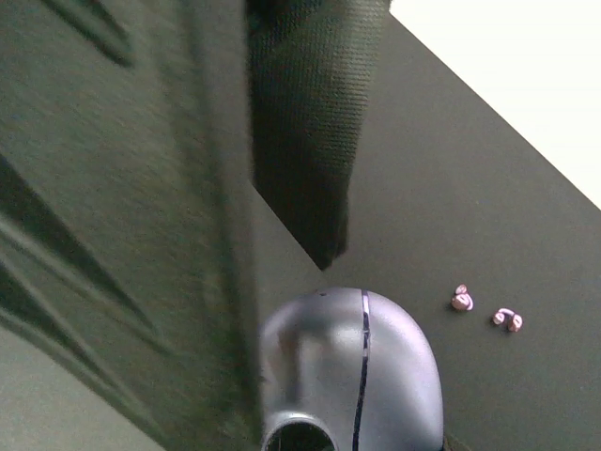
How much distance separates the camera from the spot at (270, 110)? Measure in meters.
0.107 m
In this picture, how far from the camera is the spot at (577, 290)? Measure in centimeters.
45.8 cm
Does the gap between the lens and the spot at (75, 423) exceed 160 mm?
yep
